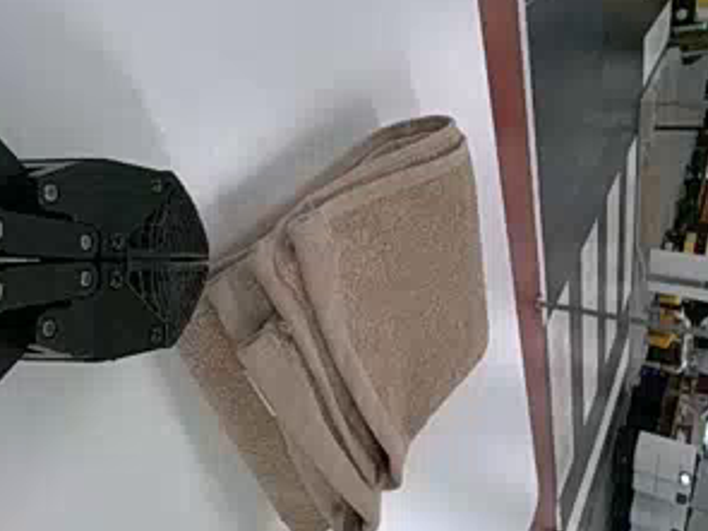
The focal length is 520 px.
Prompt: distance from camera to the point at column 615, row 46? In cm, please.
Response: It's 448.4 cm away.

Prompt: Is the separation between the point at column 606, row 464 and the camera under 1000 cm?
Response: yes

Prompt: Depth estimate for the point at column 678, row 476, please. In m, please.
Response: Looks like 6.919 m.

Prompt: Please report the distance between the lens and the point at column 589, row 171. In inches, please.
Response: Depth: 166.5 in.

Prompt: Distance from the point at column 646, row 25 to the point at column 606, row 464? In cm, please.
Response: About 538.1 cm, straight-line.

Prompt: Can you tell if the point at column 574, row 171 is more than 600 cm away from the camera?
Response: no

